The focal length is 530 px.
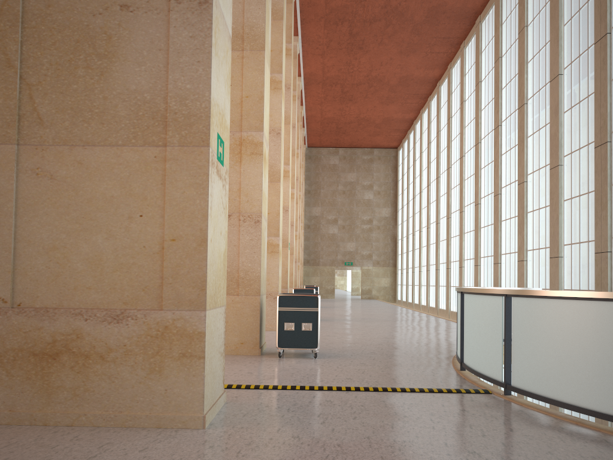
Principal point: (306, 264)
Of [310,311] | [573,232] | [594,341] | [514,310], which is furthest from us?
[573,232]

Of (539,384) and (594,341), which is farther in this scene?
(539,384)

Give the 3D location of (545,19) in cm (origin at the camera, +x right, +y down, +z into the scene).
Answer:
(990, -1017, 2199)

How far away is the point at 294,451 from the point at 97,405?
2.64 metres

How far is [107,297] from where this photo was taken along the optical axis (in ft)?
21.9

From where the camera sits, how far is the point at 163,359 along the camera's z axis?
6.61 metres

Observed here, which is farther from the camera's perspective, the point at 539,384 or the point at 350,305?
the point at 350,305

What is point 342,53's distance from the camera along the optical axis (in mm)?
35869

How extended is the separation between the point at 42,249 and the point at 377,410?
502cm

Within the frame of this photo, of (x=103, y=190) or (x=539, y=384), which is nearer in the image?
(x=103, y=190)

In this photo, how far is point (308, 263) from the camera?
6059 cm

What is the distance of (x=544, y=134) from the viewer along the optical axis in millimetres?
21877

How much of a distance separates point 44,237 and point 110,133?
156cm

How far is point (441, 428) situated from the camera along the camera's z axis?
674 centimetres

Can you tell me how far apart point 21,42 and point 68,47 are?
609mm

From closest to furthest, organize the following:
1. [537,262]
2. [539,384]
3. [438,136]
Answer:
1. [539,384]
2. [537,262]
3. [438,136]

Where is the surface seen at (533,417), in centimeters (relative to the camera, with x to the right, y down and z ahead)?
(316, 213, 736)

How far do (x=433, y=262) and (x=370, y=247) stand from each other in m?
18.9

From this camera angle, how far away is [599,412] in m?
6.85

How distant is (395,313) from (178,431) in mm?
27087

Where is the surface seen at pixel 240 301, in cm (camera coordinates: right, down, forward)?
(-163, 92, 1321)

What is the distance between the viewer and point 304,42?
3433cm

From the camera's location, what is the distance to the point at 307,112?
1911 inches
